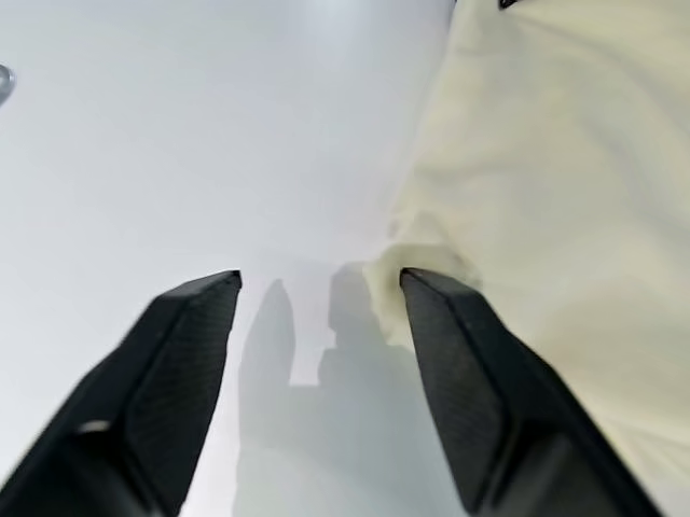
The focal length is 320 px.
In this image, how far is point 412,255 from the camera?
0.407 ft

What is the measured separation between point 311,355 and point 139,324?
0.220 ft

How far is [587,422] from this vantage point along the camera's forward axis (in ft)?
0.178

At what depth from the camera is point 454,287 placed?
7.8 cm

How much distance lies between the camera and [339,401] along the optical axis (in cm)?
11.4

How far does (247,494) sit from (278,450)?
0.015m

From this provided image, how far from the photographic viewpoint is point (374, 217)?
14.3 cm

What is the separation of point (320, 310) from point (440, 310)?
0.065 m

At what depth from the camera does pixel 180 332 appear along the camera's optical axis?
0.214 ft

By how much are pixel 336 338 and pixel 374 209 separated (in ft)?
0.197

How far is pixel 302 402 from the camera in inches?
4.50

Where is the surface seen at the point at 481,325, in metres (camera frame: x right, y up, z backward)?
(0.027, -0.010, -0.064)

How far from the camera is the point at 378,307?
12.7 cm

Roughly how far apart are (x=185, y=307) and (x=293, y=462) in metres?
0.068

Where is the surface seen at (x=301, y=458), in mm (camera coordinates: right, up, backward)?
(-14, -61, -107)

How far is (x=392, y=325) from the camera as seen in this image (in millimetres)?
124

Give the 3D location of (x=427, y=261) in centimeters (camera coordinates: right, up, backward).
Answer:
(3.1, 0.4, -12.2)
